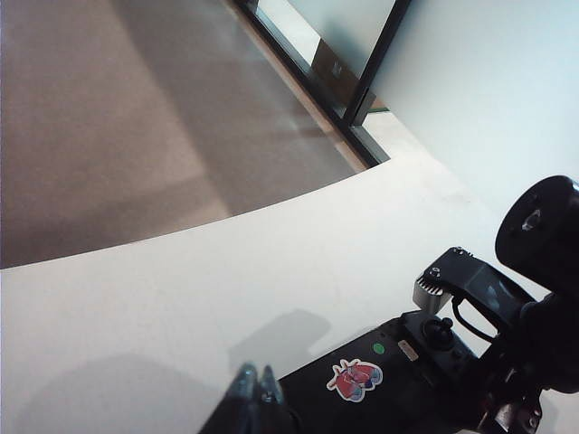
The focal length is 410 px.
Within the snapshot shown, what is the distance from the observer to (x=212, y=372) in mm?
336

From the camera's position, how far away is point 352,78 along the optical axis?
1.909 metres

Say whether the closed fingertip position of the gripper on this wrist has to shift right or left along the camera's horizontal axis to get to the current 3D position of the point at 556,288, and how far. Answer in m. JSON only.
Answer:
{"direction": "right", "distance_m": 0.156}

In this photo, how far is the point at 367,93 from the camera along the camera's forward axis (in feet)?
5.888

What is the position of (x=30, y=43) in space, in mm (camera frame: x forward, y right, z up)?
(1712, -1113, 728)

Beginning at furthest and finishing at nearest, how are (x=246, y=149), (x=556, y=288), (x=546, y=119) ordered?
(x=246, y=149) → (x=546, y=119) → (x=556, y=288)

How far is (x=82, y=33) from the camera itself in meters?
1.853

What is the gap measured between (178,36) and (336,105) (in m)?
0.869

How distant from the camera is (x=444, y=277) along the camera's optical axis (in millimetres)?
323

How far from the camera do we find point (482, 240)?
21.36 inches

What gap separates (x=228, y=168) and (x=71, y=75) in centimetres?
75.4

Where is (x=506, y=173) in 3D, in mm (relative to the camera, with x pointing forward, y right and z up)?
(1318, 667, 144)

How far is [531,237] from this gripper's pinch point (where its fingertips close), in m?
0.210

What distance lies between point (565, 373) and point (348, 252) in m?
0.236

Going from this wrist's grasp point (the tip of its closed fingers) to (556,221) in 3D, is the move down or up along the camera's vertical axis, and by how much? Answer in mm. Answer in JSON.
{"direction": "up", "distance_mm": 36}

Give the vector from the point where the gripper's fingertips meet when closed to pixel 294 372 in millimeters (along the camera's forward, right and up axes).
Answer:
(235, 7, -86)

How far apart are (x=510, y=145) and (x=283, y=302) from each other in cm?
115.7

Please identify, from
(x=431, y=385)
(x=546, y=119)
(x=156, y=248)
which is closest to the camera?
(x=431, y=385)

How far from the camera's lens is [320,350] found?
376mm

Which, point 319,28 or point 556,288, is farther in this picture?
point 319,28

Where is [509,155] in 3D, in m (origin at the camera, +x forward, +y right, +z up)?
(1.291, 0.665, 0.198)

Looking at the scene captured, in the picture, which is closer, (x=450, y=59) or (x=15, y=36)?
(x=450, y=59)

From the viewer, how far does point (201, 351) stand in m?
0.345

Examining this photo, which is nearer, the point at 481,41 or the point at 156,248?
the point at 156,248

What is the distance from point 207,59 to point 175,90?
1.099 feet

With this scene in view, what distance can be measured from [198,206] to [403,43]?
967 mm

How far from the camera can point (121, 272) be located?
36.8 centimetres
